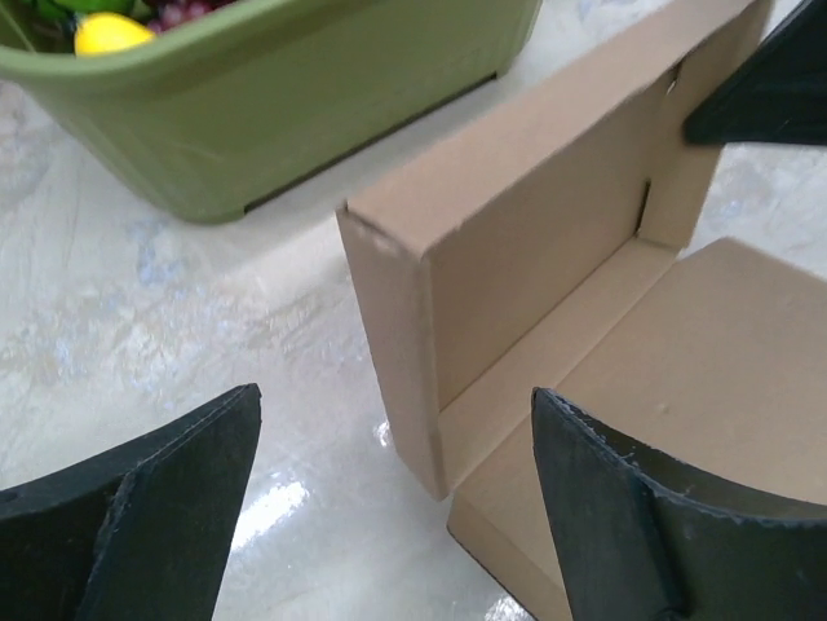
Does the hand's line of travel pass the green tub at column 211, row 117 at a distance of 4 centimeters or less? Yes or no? No
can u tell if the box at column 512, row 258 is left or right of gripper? Confirmed: right.
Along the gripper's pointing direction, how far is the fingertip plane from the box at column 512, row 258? Estimated 7.5 centimeters.
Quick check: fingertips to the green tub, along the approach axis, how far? That'd be 17.0 centimeters.
